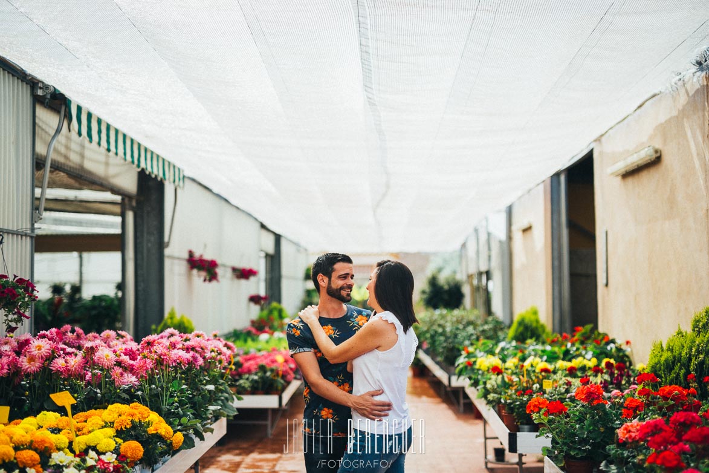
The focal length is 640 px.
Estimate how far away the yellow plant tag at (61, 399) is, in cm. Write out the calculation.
Opposite edges: (49, 395), (76, 402)
Physical size ≈ 11.3 cm
Apparent size = √((76 - 49)² + (402 - 395)²) = 28 px
Distance from the camera = focal length × physical size / apparent size = 640 × 11.3 / 28 = 258.3 cm
